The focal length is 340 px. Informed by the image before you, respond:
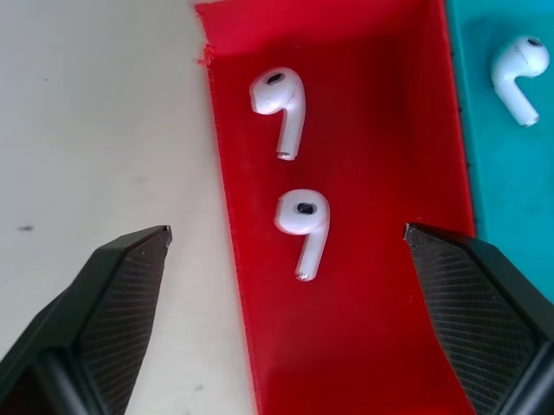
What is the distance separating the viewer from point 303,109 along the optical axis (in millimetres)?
152

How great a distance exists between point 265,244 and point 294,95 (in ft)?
0.22

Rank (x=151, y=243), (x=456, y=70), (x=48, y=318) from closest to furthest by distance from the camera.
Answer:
(x=48, y=318) < (x=151, y=243) < (x=456, y=70)

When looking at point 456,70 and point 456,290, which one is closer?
point 456,290

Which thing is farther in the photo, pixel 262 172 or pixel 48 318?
pixel 262 172

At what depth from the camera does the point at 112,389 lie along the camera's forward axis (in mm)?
65

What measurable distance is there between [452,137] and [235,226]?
9.4 centimetres

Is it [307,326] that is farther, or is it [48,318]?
[307,326]

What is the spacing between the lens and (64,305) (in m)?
0.06

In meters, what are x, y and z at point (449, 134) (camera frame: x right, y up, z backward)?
(0.064, 0.027, -0.123)

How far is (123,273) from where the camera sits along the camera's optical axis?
0.235 ft

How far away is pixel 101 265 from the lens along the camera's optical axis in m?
0.07

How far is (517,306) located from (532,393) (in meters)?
0.01

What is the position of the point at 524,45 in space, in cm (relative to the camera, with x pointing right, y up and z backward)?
(10.6, 6.9, -14.4)

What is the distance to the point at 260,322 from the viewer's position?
6.20 inches

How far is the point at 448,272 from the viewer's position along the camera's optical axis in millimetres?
80

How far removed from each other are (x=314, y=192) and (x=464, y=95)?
6.9cm

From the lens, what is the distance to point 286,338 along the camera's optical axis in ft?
0.50

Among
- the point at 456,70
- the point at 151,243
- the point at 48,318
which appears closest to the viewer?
the point at 48,318

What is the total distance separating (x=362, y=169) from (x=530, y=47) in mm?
85

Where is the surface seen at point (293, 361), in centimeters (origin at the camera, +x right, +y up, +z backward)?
(0.9, -6.8, -15.1)

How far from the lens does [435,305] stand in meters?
0.09
